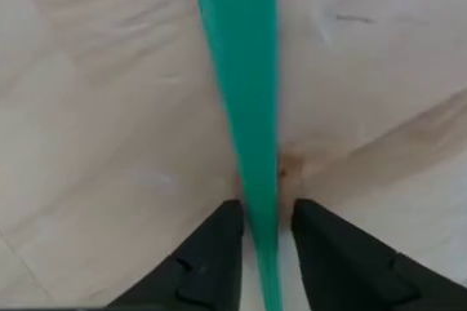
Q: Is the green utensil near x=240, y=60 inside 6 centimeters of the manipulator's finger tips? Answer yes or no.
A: Yes
